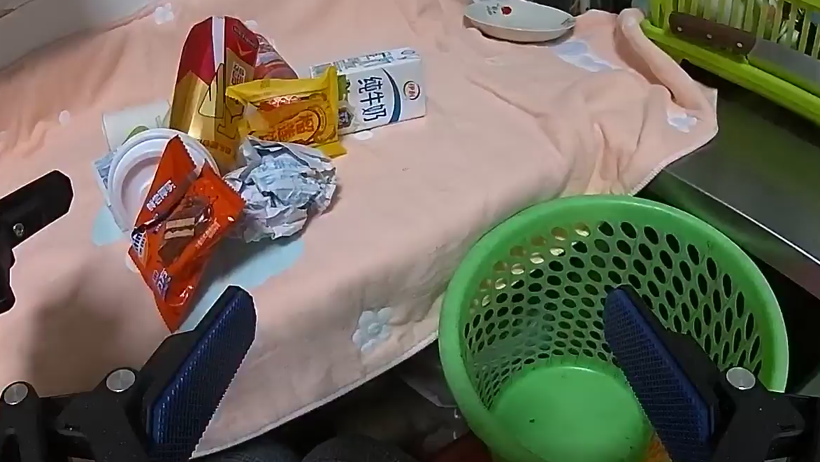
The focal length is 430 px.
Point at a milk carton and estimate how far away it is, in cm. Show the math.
Position in the image: (382, 85)
Edges: (363, 55), (378, 126)
Apparent span = sqrt((378 - 363)^2 + (126 - 55)^2) = 73 px
Real span: about 7.1 cm
Depth = focal length * real span / apparent span = 430 * 7.1 / 73 = 41.8 cm
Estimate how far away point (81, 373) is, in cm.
19.6
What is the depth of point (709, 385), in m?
0.061
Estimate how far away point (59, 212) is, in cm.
12.9
